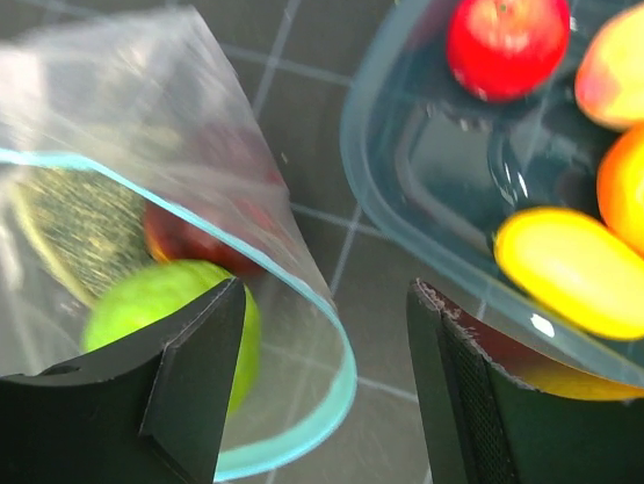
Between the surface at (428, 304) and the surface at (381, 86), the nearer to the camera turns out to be the surface at (428, 304).
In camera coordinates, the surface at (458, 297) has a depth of 33 centimetres.
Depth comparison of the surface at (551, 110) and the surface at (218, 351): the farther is the surface at (551, 110).
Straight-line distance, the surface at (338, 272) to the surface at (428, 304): 23 centimetres.
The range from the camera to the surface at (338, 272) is 35 centimetres.
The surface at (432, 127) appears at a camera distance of 34 centimetres.
